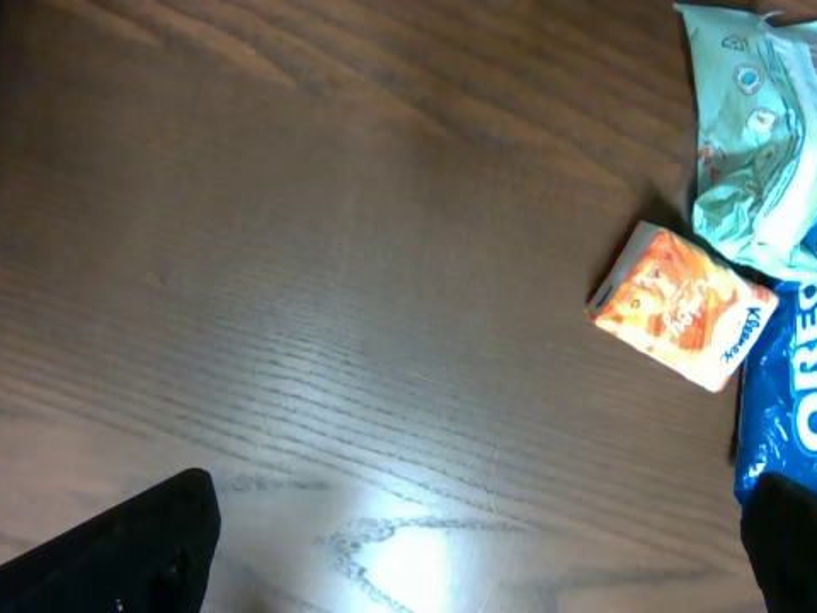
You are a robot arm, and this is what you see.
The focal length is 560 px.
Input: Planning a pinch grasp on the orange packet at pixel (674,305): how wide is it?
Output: About 5.1 centimeters.
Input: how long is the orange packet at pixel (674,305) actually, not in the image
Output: About 7.3 centimeters.
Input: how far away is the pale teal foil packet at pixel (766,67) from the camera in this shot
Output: About 22.9 centimeters.
